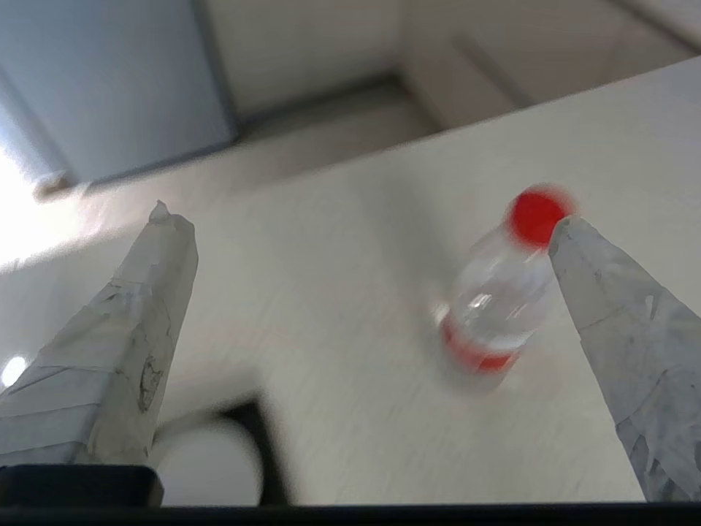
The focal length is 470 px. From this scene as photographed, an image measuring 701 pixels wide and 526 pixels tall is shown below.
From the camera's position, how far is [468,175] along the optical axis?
54.7cm

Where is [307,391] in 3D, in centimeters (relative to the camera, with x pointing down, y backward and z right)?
(11.1, -40.5, -3.8)

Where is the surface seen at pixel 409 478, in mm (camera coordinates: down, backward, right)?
(168, -368, 45)

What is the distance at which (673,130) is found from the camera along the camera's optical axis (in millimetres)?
584

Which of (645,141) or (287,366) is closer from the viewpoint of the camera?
(287,366)

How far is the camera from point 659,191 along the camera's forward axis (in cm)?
53.0

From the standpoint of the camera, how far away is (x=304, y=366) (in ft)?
1.372

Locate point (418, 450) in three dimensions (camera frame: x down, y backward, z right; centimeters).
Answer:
(15.1, -37.9, 5.4)

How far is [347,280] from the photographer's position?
468 millimetres

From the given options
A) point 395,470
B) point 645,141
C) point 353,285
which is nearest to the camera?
point 395,470

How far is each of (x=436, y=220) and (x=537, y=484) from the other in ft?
0.876

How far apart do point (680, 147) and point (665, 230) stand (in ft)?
0.453

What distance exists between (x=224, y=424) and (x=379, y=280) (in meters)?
0.195

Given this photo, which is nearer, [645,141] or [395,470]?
[395,470]

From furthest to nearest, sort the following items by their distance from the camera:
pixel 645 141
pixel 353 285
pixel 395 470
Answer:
pixel 645 141 > pixel 353 285 > pixel 395 470

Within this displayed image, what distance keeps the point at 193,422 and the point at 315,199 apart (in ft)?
0.863

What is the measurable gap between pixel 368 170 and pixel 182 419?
329 millimetres

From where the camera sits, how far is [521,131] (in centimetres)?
58.9

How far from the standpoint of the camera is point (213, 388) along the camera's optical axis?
40.7 centimetres

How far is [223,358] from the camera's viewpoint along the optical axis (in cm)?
42.3

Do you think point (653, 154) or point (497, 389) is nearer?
point (497, 389)

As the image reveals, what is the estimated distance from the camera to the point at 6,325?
17.13 inches

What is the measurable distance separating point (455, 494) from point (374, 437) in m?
0.074
